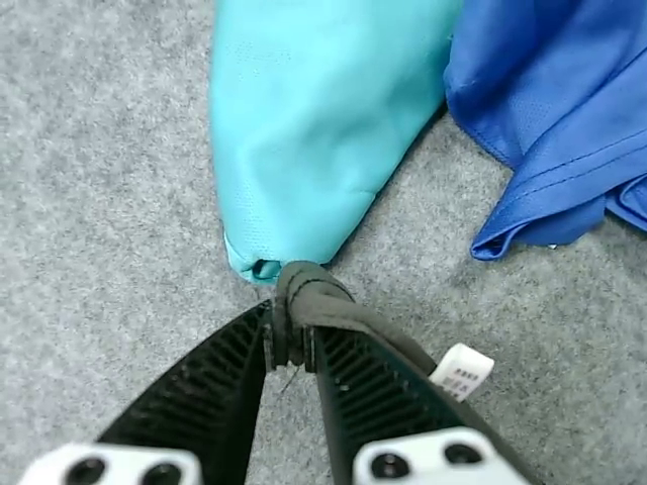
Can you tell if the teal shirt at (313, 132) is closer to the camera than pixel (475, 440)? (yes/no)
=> no
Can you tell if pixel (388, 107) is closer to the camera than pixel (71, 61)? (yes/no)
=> yes
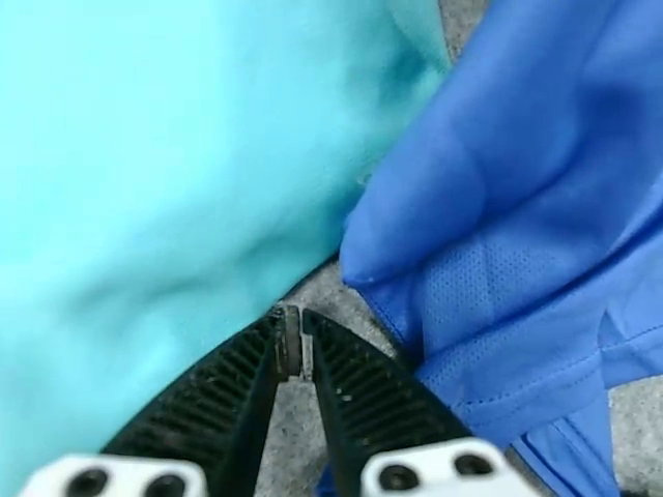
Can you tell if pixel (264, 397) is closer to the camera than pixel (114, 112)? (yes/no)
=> yes
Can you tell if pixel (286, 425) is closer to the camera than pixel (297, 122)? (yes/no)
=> no
